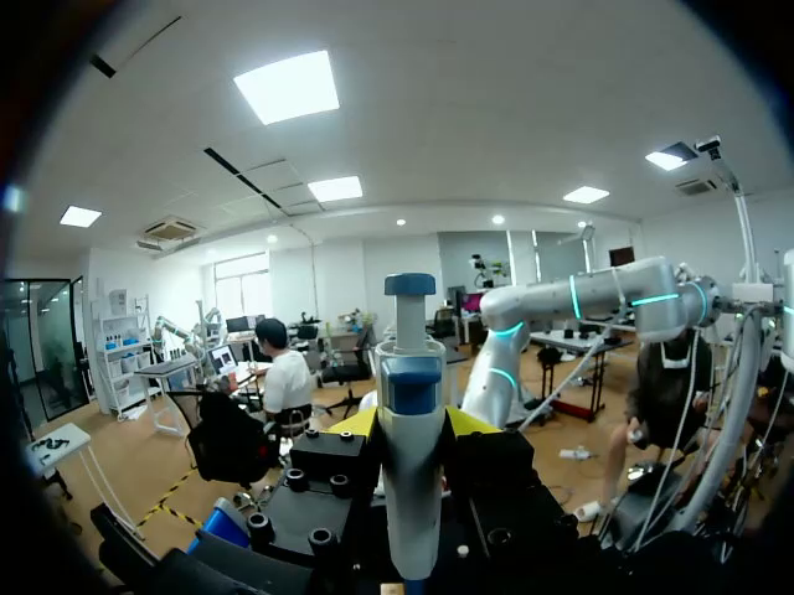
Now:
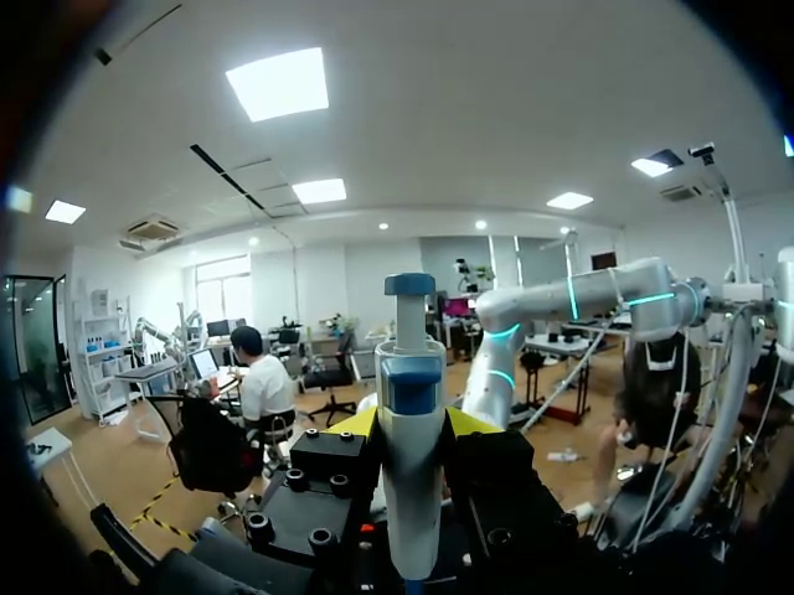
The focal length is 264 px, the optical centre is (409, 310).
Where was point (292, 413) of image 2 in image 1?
[309, 407]
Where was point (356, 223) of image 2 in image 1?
[373, 220]
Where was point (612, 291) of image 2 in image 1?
[614, 292]
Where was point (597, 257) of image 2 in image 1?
[614, 251]
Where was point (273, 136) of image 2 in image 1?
[286, 138]
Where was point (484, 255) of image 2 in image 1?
[503, 250]
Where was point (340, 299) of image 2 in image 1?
[359, 294]
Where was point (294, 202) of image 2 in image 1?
[311, 200]
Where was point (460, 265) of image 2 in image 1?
[476, 261]
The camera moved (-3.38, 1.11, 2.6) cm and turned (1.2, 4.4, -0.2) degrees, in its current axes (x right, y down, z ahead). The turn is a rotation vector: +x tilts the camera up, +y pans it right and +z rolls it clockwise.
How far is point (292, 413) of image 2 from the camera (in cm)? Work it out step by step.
In image 1: (309, 407)
Lens distortion: too large to triangulate
Depth ≈ 165.1 cm
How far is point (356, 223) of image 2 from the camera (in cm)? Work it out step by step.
In image 1: (373, 220)
Lens distortion: small
Without the rotation = (373, 220) rotated by (-1.2, -4.4, 0.2) degrees = (353, 225)
Parallax in x = 353 − 356 = -3 px, too small to triangulate
Depth ≈ 404.8 cm
